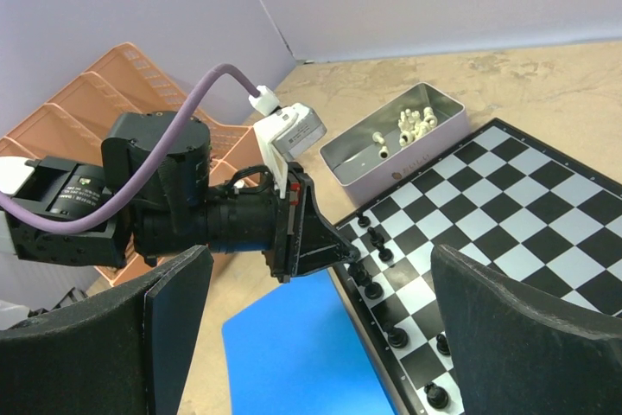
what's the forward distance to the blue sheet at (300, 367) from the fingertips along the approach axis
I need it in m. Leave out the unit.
0.04
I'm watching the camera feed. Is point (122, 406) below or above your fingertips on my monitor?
below
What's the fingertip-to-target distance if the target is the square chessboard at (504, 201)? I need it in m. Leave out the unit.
0.32
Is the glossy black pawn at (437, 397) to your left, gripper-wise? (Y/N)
N
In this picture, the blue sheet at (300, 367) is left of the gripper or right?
left
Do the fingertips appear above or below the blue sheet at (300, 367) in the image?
above
